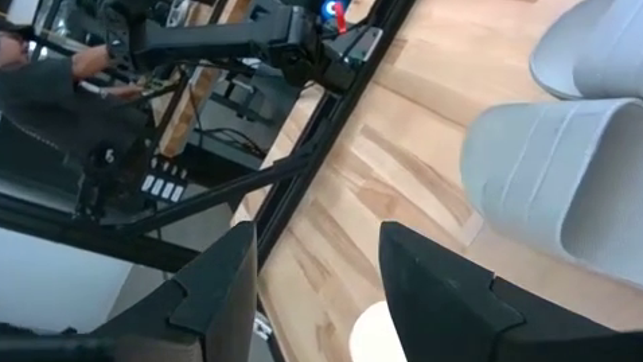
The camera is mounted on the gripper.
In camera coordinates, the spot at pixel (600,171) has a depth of 26.8 centimetres.
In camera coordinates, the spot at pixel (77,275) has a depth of 418.6 centimetres.
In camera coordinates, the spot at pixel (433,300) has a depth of 8.1 centimetres.
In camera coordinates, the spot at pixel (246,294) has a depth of 8.2 centimetres.
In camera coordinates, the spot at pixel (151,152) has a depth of 178.7 centimetres.
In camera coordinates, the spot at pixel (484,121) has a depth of 35.6 centimetres.
